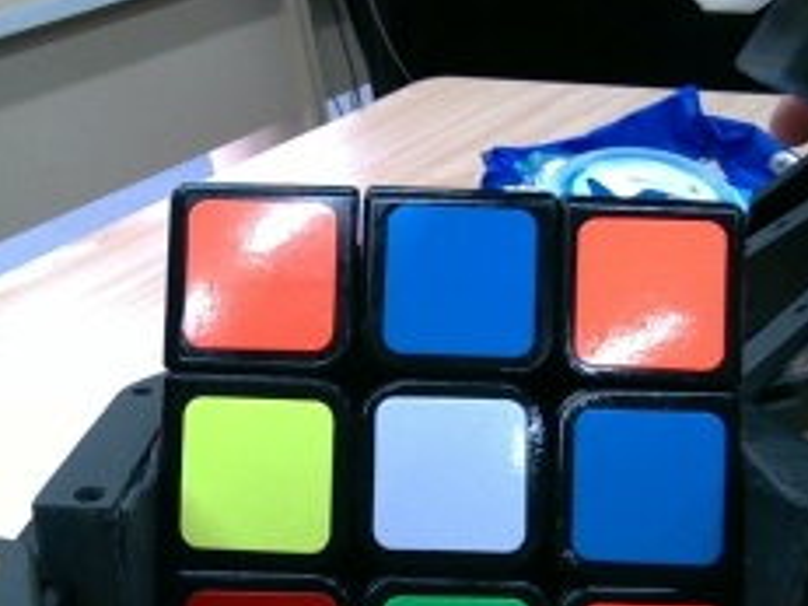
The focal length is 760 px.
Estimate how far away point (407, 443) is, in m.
0.08
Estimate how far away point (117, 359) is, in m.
0.35
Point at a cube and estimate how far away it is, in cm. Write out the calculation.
Location: (452, 478)
Opposite edges: (159, 471), (736, 483)
Size in the image = √((736 − 159)² + (483 − 471)²) = 577 px
Real size ≈ 6.1 cm
Depth = focal length × real size ÷ size in the image = 760 × 6.1 ÷ 577 = 8.0 cm
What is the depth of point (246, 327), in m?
0.08
